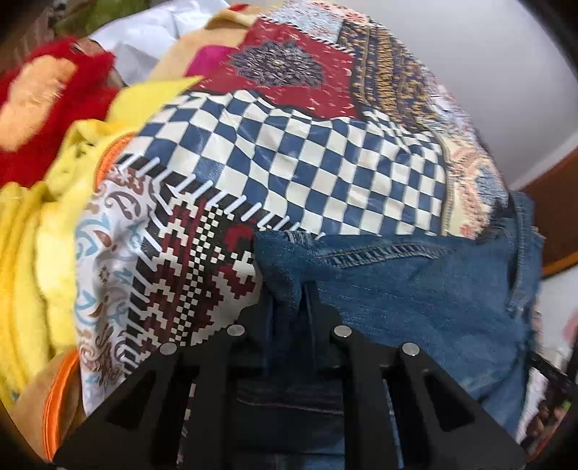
1. Tell me which of the surface at (333, 132) and the surface at (151, 139) is more distant from the lens.
surface at (333, 132)
2. Say the depth of the surface at (370, 321). Use m. A rough figure will do. Just the number.
0.10
3. How far into the scene is the surface at (250, 341), counting from the camera? Use m. A rough figure will do. Just the number.
0.07
4. distance from camera to the surface at (403, 202)? Use m. A rough figure will do. Just the number.
0.15
5. Let me check the distance from the surface at (151, 139) to the surface at (403, 211). Use m. A rough figure will do. Just the number.
0.17
6. So is the surface at (363, 64) further from the camera than 0.2 meters, would you say? (Y/N)
Y.
